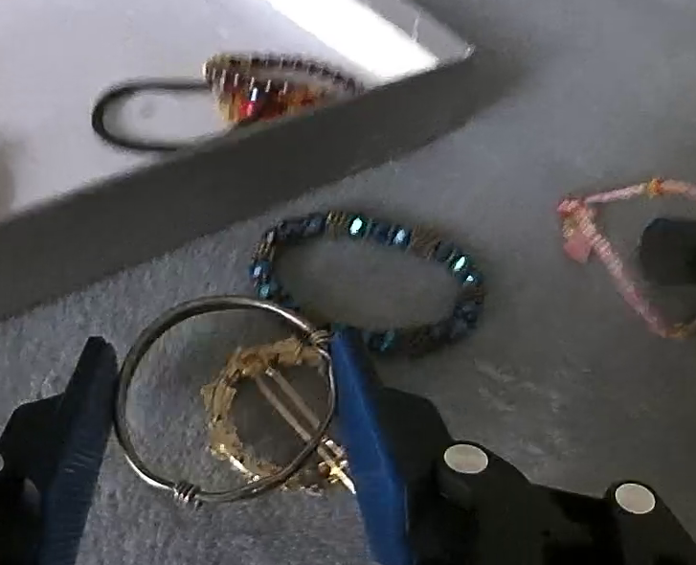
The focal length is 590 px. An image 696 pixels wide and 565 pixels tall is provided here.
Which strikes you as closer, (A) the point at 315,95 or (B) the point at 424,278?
(B) the point at 424,278

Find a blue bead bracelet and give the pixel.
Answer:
(370, 281)

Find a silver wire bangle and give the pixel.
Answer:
[187,493]

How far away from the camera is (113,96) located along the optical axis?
0.189 meters

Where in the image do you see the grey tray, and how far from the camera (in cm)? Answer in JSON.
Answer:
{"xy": [33, 242], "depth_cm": 11.6}

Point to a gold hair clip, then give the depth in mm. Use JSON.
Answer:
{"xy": [275, 416], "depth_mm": 134}

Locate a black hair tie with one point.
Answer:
(150, 118)

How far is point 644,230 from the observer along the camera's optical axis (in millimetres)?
196

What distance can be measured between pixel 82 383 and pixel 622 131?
26.1cm

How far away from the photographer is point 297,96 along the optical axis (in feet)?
0.644

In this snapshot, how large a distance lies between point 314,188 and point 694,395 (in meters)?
0.143

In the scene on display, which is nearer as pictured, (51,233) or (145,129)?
(51,233)

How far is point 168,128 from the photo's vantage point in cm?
18.7

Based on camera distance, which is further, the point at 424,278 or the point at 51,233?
the point at 424,278

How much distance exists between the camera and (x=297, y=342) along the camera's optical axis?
0.479 feet

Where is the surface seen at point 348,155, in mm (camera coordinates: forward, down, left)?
(182, -39, -1)

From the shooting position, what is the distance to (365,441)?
3.76 inches

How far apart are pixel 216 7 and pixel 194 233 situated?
144 millimetres

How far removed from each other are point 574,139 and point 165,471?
213 mm

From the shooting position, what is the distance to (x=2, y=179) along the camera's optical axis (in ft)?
0.513

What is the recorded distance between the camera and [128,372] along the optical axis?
0.127m

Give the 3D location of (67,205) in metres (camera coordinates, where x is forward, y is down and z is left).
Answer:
(0.115, -0.016, 0.059)
